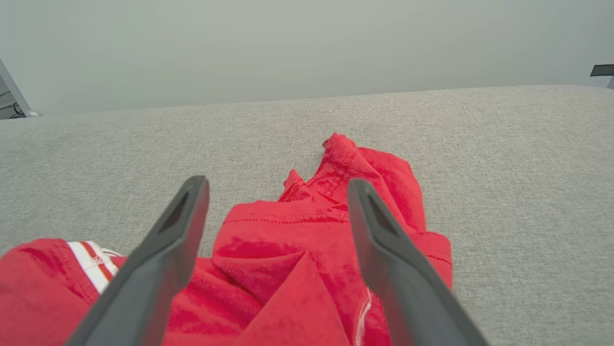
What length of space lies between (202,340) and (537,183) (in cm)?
27.3

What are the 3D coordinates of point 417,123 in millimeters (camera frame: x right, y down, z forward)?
(113, -52, 374)

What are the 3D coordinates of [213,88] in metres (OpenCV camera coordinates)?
(-0.189, -0.171, 0.676)

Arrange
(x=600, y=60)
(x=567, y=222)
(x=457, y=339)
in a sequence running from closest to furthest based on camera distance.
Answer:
(x=457, y=339) → (x=567, y=222) → (x=600, y=60)

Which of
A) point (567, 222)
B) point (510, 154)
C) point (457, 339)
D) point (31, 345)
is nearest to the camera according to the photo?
point (457, 339)

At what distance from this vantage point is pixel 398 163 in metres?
0.285

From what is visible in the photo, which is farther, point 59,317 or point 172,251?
point 59,317

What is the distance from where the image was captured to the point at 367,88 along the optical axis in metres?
0.659

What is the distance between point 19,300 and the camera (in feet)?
0.524

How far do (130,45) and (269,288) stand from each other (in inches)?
24.62

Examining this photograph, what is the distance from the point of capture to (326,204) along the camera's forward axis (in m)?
0.244

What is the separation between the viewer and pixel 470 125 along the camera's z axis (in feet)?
1.196

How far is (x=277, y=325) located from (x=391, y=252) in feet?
0.291

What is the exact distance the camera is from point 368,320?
0.180m

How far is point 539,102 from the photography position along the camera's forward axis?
0.403m

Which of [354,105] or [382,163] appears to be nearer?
[382,163]

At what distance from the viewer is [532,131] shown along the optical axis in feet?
1.156

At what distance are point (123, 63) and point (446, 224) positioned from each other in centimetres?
66.0

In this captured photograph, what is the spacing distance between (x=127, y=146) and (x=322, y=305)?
0.302 metres

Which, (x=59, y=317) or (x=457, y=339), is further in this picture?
(x=59, y=317)

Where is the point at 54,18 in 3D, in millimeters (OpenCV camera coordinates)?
(-485, -297, 593)

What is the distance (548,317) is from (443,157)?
14.6 cm

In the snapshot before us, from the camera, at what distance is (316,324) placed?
15.6 cm
